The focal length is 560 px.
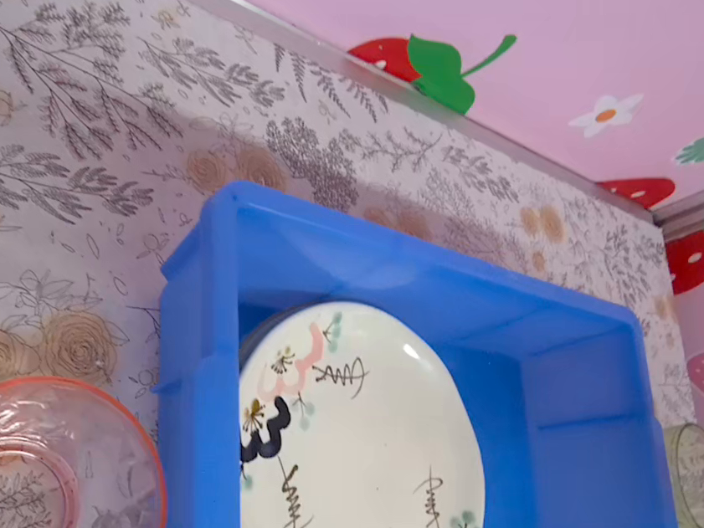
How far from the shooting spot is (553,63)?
0.58m

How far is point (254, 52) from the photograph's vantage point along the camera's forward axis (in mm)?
430

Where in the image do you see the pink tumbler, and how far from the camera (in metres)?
(36, 515), 0.233 metres

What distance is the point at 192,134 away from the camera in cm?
37.0

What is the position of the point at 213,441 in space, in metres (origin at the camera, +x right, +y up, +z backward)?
(-0.054, -0.064, -0.204)

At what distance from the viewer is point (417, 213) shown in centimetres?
49.7

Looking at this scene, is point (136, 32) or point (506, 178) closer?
point (136, 32)

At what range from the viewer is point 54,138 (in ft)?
1.00

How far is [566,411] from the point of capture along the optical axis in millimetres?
477

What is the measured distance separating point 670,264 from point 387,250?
699 mm

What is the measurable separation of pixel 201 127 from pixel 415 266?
166 millimetres

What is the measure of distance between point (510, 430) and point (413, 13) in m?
0.33

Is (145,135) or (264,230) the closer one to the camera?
(264,230)

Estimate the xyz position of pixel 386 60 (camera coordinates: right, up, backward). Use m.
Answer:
(0.024, 0.161, -0.546)

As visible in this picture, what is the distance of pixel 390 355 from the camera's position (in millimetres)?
367

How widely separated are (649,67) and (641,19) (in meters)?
0.06

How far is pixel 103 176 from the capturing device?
0.32 m

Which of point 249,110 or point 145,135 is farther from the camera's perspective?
point 249,110
